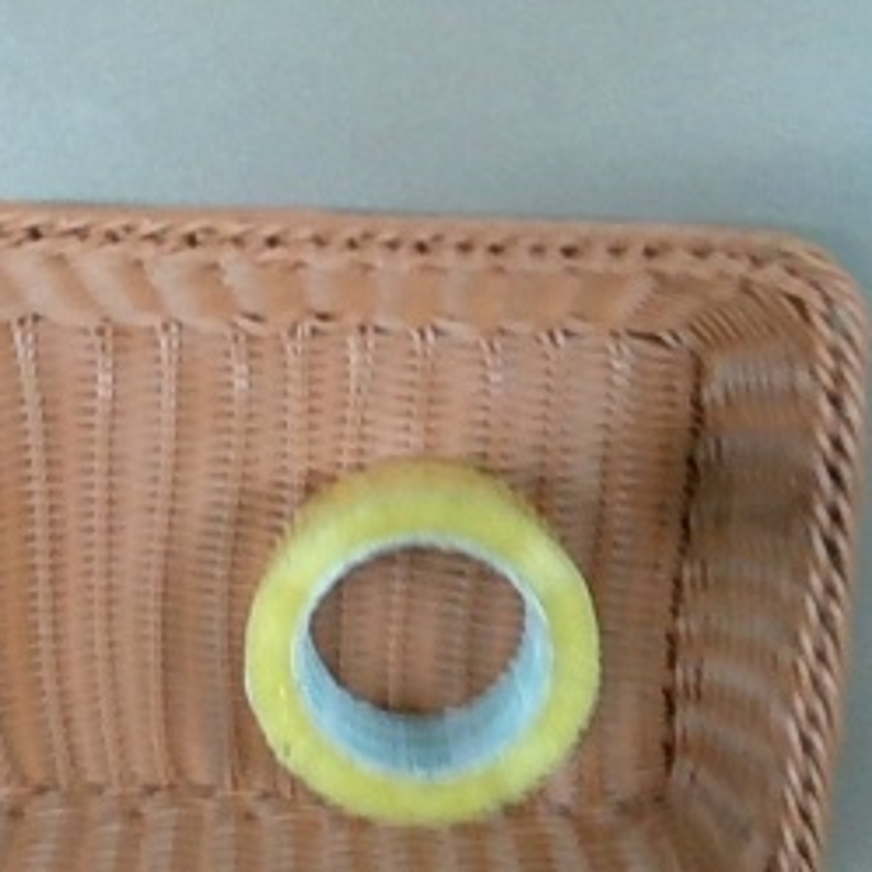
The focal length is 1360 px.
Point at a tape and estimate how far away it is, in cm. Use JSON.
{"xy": [390, 765], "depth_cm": 44.0}
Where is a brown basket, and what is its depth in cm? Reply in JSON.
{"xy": [33, 432], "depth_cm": 46.9}
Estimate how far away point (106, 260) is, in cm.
41.6
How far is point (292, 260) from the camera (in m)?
0.405
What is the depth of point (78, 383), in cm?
46.5
